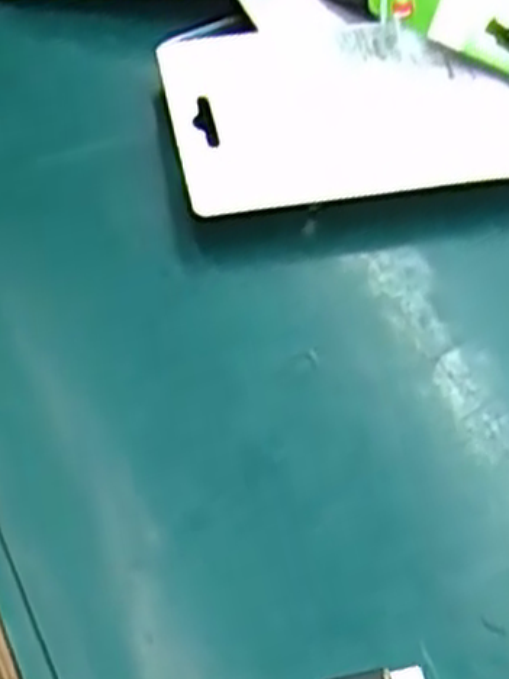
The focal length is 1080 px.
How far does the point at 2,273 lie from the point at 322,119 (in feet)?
0.49

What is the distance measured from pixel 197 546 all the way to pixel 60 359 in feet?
0.29

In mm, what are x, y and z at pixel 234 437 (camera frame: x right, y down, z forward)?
(-7, 36, 392)

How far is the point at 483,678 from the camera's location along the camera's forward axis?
1.139 ft

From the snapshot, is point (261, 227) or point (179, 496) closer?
point (179, 496)

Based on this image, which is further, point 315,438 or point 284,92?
point 284,92

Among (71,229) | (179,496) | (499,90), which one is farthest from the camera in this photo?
(499,90)

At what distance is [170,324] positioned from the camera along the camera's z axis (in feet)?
1.37

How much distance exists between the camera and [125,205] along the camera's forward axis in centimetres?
44.5

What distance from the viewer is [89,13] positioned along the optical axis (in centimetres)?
51.2

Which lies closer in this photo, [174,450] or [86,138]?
[174,450]

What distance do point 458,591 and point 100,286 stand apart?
176 mm

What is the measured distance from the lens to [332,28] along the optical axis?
495 mm

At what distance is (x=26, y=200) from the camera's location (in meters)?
0.45

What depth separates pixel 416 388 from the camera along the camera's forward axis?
0.41 m

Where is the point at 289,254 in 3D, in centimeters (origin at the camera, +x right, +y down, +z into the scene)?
(1.4, -3.4, 45.1)

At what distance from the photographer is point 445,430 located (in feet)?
1.32

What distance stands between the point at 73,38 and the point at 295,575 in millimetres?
273

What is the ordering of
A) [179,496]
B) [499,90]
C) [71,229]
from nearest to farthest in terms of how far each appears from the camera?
1. [179,496]
2. [71,229]
3. [499,90]

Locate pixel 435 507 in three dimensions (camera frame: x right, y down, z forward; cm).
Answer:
(6.4, 6.0, 38.4)

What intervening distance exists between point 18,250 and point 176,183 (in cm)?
7.0

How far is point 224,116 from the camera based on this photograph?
0.46m

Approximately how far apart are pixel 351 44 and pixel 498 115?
0.229 ft
